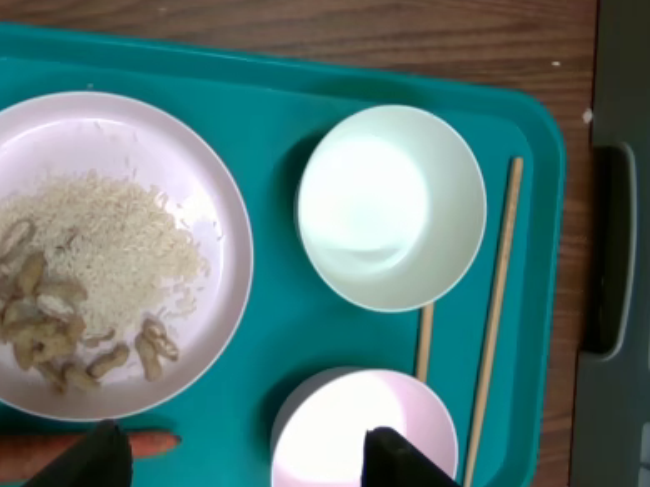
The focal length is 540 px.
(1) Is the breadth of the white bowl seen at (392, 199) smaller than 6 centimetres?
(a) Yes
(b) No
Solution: (b) No
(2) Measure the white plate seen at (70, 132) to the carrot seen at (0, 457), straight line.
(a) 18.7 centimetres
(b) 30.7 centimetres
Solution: (a) 18.7 centimetres
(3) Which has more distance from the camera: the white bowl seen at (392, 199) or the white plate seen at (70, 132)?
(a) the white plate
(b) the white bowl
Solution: (b) the white bowl
